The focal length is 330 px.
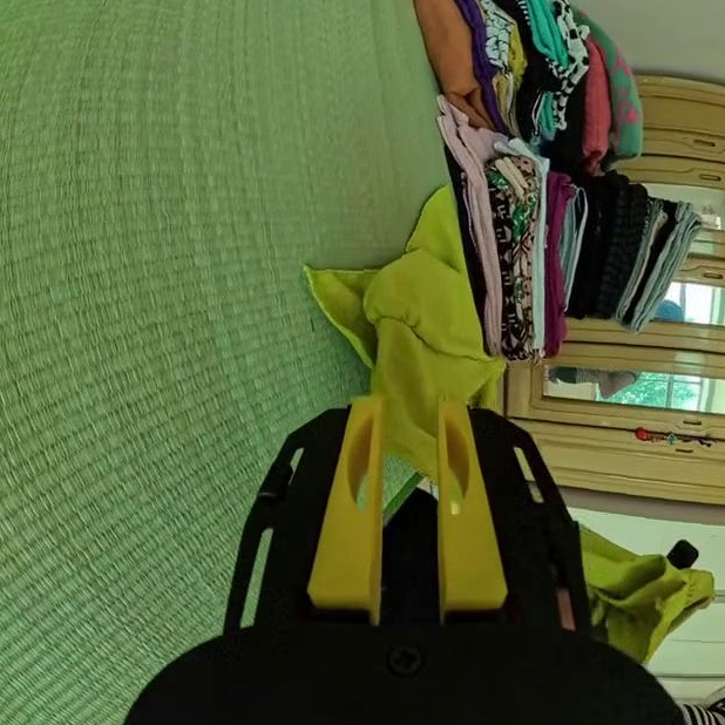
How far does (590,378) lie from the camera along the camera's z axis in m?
1.582

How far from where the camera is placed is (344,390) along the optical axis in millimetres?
342

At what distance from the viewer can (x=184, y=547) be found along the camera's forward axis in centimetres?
19.3

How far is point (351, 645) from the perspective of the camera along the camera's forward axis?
1.70 inches

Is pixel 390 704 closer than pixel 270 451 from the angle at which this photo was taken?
Yes

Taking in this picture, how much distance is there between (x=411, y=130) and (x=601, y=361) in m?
1.607

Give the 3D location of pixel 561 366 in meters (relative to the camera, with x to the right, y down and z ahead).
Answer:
(1.117, -0.004, 1.649)

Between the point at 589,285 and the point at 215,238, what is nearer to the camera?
the point at 215,238

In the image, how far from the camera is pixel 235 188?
23.4 cm

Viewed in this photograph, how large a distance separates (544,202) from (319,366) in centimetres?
58.8

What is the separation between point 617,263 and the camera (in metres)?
0.924

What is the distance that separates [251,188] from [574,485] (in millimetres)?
2284

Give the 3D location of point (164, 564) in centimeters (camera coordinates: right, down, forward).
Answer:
(-14.3, 13.2, 17.9)

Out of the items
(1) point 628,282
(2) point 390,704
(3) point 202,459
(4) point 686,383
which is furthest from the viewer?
(4) point 686,383

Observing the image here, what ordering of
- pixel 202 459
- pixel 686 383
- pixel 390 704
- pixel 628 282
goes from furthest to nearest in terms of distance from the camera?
1. pixel 686 383
2. pixel 628 282
3. pixel 202 459
4. pixel 390 704

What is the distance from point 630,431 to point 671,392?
0.330 meters

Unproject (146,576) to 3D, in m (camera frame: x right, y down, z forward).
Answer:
(-0.152, 0.135, 0.166)

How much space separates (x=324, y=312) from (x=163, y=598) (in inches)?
10.75

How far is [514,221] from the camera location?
1.985ft

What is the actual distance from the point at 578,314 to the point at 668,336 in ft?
2.461

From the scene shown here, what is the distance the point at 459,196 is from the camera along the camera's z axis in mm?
615

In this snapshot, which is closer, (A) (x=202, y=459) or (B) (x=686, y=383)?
(A) (x=202, y=459)

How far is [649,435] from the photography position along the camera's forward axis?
137.0 cm
